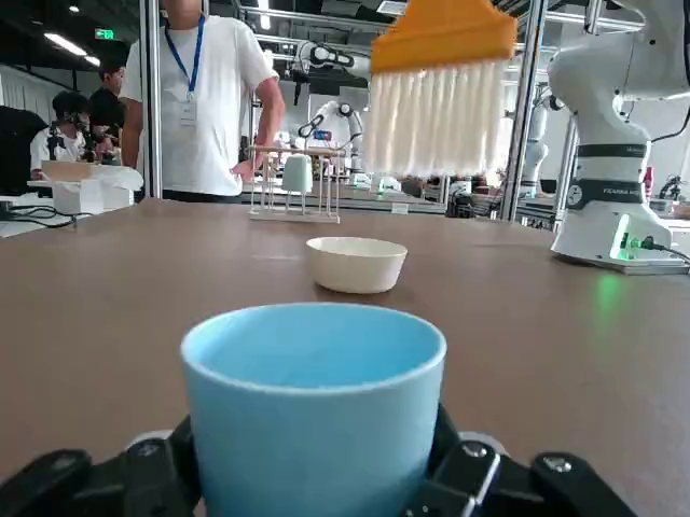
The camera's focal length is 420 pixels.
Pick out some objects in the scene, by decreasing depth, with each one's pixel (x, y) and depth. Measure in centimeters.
- white box: [114, 198]; 107.8 cm
- white box: [86, 195]; 97.6 cm
- white bowl: [339, 264]; 44.4 cm

